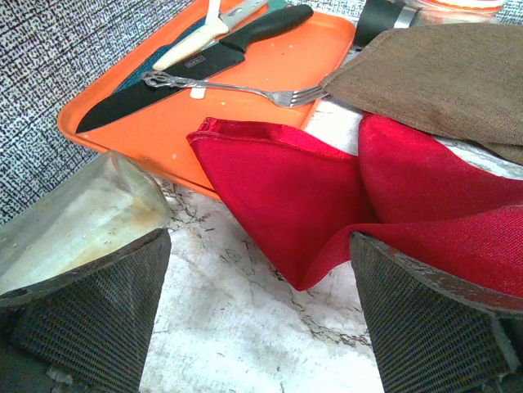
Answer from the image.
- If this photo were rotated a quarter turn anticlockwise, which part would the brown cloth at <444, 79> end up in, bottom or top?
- top
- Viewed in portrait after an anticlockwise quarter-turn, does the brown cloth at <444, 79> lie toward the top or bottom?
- top
